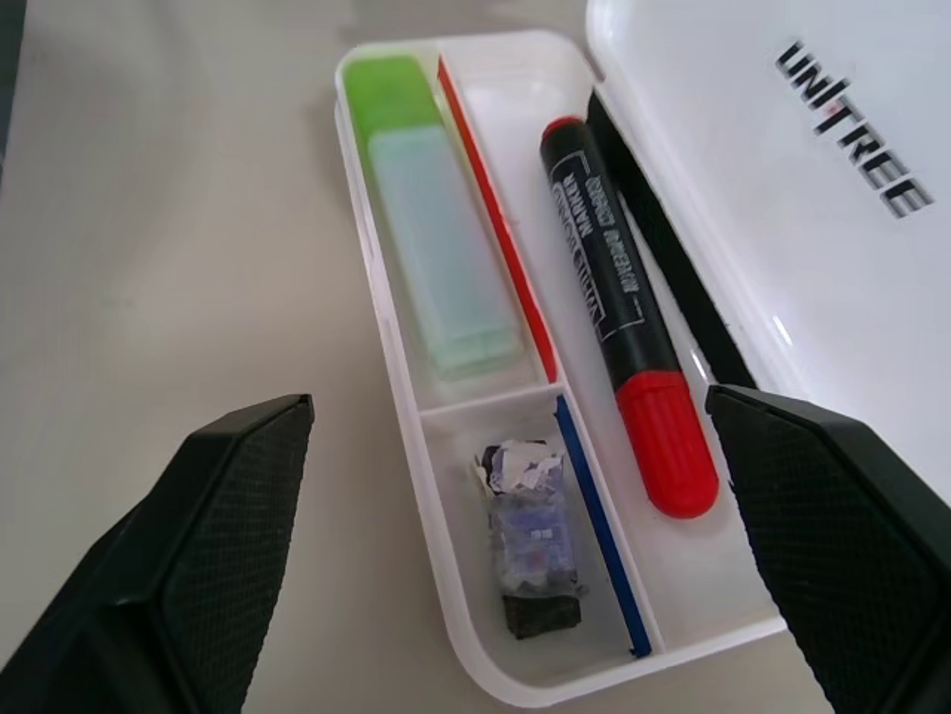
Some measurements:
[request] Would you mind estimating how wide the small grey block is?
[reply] 1.6 centimeters
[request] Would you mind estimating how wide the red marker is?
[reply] 1.7 centimeters
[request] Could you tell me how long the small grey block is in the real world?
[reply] 3.9 centimeters
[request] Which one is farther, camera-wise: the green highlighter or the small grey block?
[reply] The green highlighter
